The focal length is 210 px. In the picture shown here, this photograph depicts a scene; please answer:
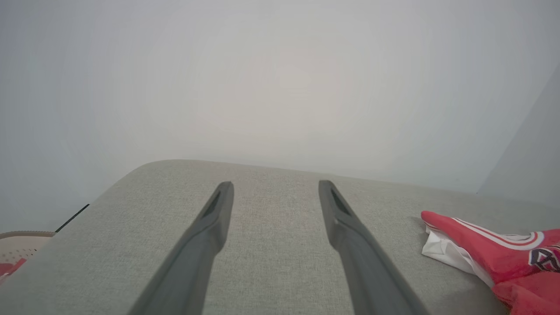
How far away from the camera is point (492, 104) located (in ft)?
1.881

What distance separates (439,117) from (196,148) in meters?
0.704

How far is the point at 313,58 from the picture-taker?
52.5 cm

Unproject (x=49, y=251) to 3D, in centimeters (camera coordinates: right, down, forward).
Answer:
(-29.4, 10.8, 25.7)

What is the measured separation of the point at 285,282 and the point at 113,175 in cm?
72.5

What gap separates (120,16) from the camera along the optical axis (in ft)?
1.592

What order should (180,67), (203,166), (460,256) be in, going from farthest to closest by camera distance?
1. (180,67)
2. (203,166)
3. (460,256)

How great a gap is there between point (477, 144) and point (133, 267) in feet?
2.891

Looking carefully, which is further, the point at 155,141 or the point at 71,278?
the point at 155,141

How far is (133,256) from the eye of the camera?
25.4 cm

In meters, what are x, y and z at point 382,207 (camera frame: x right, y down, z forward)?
(0.183, 0.073, 0.384)

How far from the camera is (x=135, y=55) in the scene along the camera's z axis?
20.67 inches

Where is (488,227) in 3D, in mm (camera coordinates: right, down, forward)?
(367, 108, 365)

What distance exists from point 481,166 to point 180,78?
937 millimetres

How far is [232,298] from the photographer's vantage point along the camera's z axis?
220mm

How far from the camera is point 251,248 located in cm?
27.5

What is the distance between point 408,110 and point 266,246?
54.5cm

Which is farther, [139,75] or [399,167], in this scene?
[399,167]

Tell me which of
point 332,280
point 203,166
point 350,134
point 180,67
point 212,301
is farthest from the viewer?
point 350,134

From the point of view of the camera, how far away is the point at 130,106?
1.923 feet

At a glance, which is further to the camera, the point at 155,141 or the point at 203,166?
the point at 155,141

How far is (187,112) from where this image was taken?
0.591 meters

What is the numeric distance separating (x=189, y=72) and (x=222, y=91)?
92 mm
